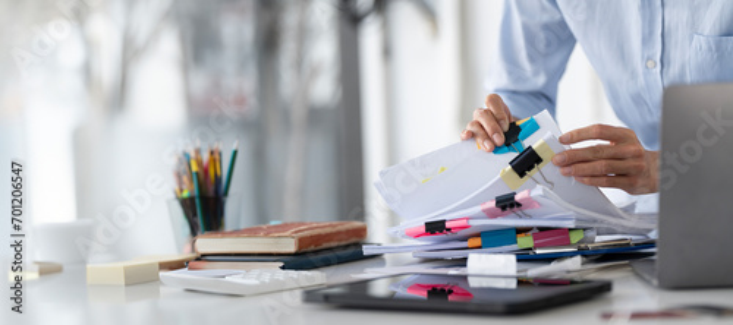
depth of the closed book located at (x=282, y=259) - 118 centimeters
the pencil cup depth from viewpoint - 141 centimeters
lens-to-pixel (x=707, y=51) distance - 143 centimeters
depth reading for the tablet computer - 93 centimeters
the brown notebook located at (x=282, y=237) distance from pixel (x=707, y=51) - 61 centimeters
